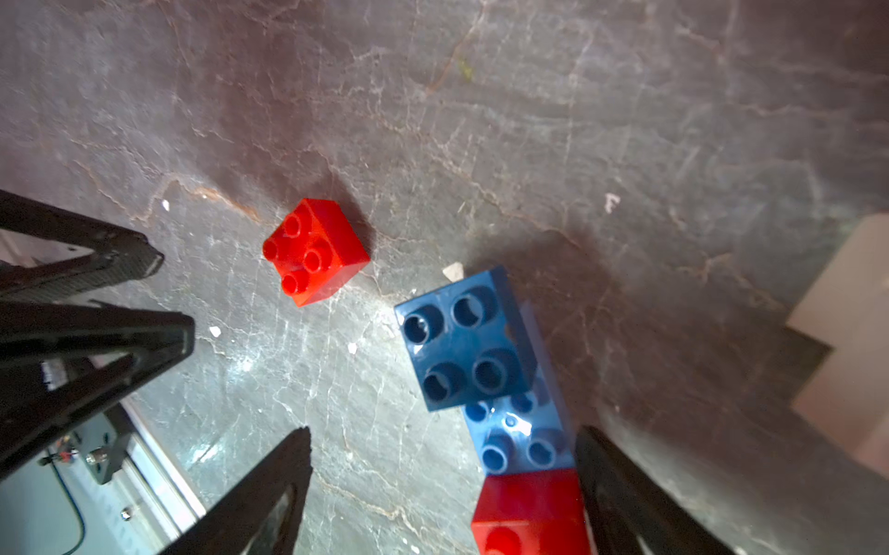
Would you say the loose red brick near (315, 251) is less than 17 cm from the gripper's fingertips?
yes
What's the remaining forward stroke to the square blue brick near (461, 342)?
0.6 cm
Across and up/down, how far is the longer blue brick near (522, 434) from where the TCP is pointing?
2.6 cm to the right / 0.1 cm up
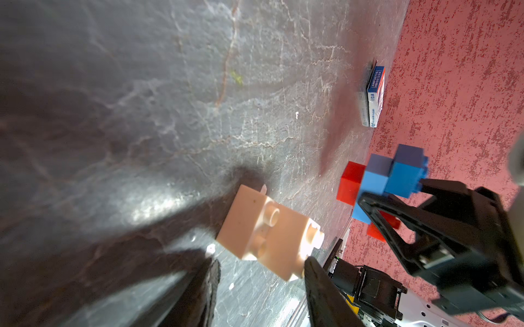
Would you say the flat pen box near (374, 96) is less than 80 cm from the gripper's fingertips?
yes
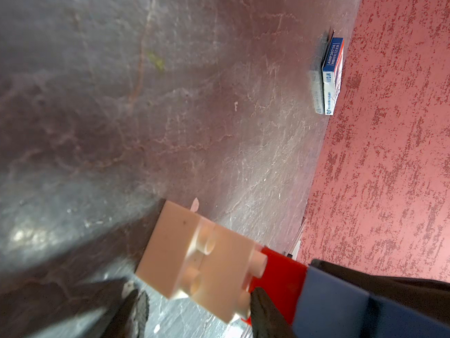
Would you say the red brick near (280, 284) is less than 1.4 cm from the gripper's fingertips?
no
